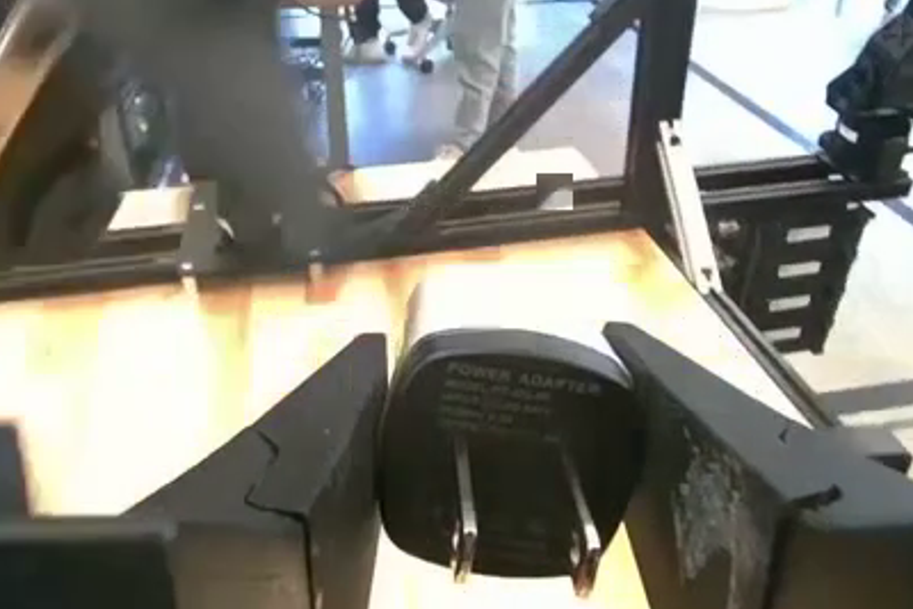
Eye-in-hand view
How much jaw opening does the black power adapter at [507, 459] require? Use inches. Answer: My estimate is 1.2 in.
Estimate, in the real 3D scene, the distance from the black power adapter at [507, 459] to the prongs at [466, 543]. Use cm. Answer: Around 1.1 cm, point to point.
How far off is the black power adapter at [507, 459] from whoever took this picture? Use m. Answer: 0.085 m, roughly.
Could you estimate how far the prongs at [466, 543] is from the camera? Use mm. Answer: It's roughly 79 mm from the lens.
